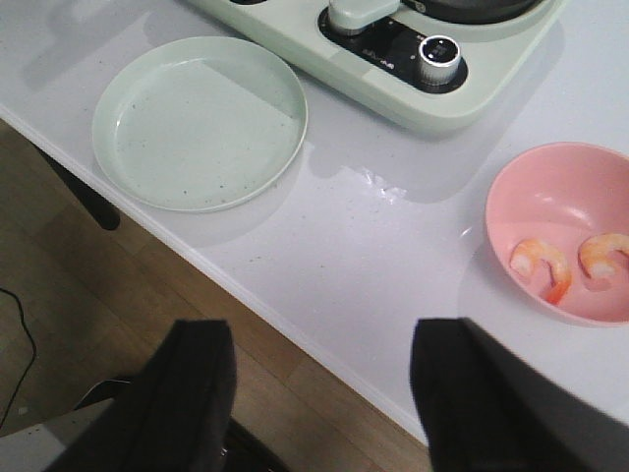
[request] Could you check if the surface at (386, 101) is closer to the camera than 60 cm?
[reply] Yes.
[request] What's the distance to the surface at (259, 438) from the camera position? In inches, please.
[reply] Roughly 41.0 in.
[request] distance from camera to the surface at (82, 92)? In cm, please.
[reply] Roughly 46.4 cm.
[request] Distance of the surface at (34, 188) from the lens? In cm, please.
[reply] Roughly 133.2 cm.
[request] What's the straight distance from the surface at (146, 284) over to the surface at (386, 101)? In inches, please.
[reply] Roughly 38.3 in.
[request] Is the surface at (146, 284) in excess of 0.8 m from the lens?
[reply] Yes.
